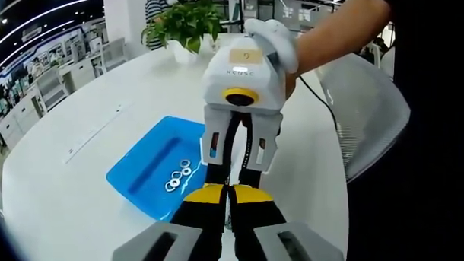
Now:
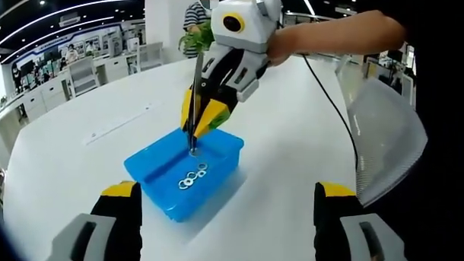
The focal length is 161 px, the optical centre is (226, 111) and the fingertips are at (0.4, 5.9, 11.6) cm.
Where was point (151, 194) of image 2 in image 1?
[140, 204]
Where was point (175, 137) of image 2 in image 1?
[152, 136]
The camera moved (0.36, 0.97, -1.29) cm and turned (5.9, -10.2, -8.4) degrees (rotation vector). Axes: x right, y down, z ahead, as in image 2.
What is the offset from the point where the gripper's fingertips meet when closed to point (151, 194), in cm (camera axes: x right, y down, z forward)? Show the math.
In image 1: (140, 204)
Lens distortion: too large to triangulate
Depth ≈ 16.3 cm
Right of the camera ≈ -9.2 cm
Down from the camera ≈ 10.1 cm
From the fingertips = (right, down, depth) − fingertips = (-9.2, 10.1, 16.3) − (0.4, 5.9, 11.6) = (-9.6, 4.2, 4.7) cm
Is that point where the fingertips would close? no
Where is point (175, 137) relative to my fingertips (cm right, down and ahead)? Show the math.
In image 1: (152, 136)
Lens distortion: small
With the camera's turn undone = (152, 136) rotated by (-5.9, 10.2, 8.4) degrees = (180, 142)
Parallax in x = 180 − 175 = 5 px, too small to triangulate
Depth ≈ 28.7 cm
Right of the camera ≈ -9.6 cm
Down from the camera ≈ 4.7 cm
From the fingertips = (right, down, depth) − fingertips = (-9.6, 4.7, 28.7) − (0.4, 5.9, 11.6) = (-10.0, -1.2, 17.1) cm
Is that point where the fingertips would close? no
